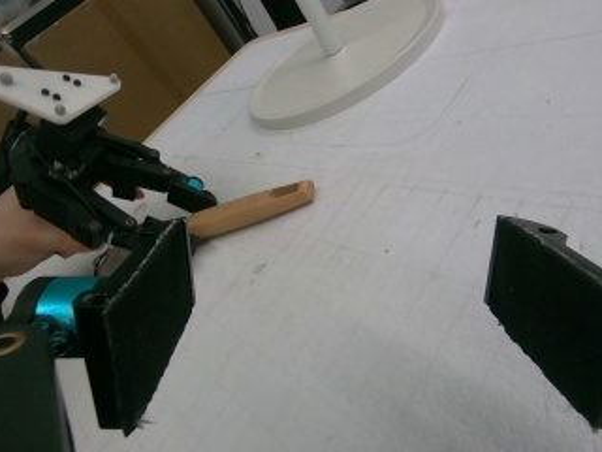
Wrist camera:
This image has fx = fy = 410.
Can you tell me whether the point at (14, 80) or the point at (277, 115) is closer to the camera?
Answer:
point at (14, 80)
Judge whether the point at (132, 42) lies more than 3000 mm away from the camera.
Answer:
Nope
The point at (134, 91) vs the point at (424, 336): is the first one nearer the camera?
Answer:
Nope
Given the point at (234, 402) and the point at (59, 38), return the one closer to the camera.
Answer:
point at (234, 402)
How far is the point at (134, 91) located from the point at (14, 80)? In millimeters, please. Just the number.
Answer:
1837
